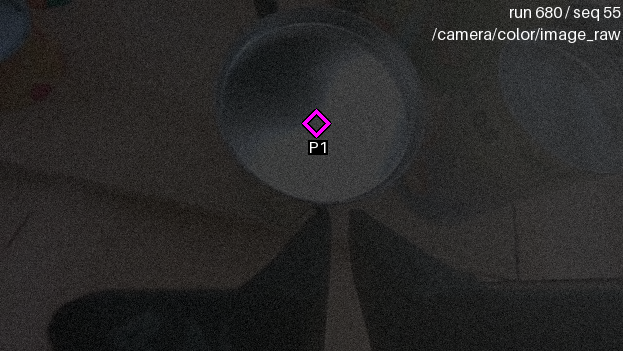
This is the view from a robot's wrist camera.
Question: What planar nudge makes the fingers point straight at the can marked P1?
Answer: 0.009 m to the left and 0.036 m up

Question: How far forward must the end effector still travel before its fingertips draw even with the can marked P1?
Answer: 0.006 m

